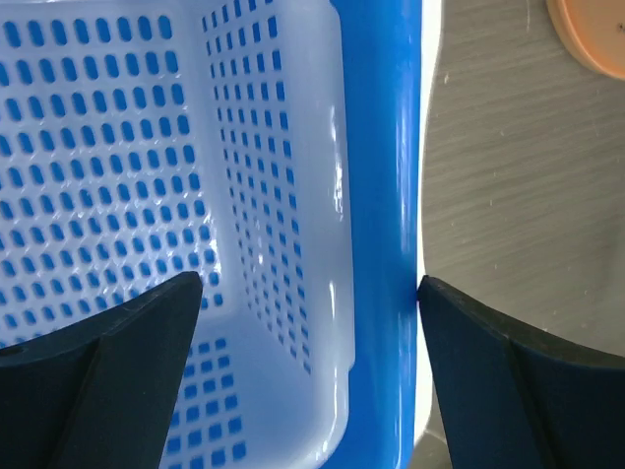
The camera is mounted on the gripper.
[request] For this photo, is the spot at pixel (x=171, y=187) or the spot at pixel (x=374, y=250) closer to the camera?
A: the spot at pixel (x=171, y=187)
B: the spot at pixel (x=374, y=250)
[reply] B
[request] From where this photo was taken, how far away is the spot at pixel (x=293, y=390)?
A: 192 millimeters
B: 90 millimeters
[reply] A
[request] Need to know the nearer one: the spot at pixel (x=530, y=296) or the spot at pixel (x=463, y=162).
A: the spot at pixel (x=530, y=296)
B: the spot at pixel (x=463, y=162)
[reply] B
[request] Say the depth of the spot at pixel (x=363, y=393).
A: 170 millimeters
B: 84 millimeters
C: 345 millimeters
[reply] A
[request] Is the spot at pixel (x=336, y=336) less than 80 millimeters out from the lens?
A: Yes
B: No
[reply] B
